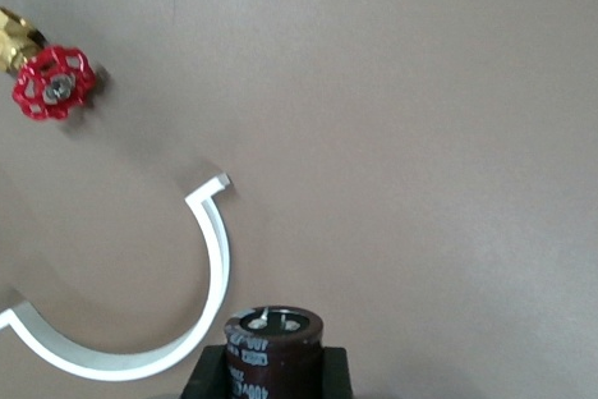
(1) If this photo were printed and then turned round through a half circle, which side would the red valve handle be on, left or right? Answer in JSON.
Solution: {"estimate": "right"}
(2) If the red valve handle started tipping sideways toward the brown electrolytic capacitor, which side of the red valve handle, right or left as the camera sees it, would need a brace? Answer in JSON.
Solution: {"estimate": "right"}
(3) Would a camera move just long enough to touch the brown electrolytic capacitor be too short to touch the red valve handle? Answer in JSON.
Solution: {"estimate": "yes"}
